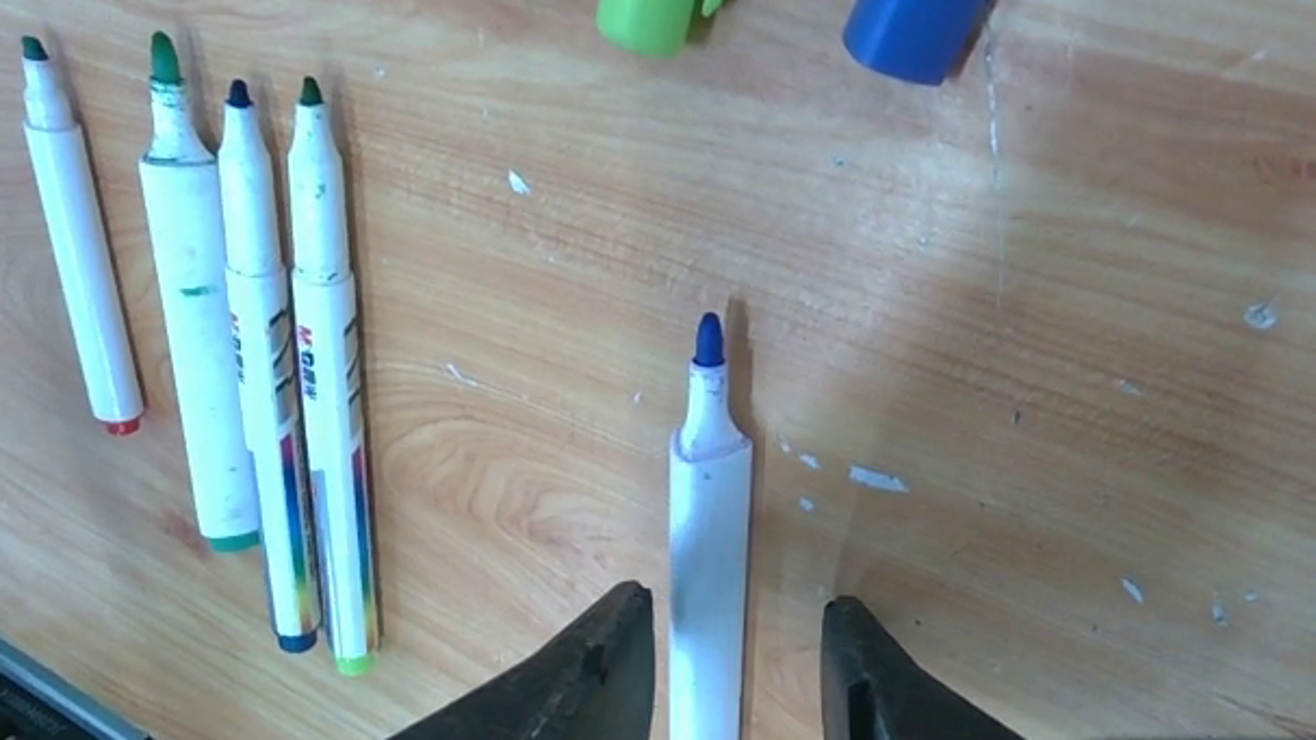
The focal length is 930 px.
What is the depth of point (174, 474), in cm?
22.9
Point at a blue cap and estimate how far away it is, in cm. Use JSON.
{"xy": [913, 20], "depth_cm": 9.7}
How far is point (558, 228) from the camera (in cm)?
14.1
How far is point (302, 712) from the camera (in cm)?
25.8
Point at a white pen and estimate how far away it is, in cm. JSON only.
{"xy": [50, 129], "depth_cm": 17.7}
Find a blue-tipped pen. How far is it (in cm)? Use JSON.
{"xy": [710, 346], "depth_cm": 13.2}
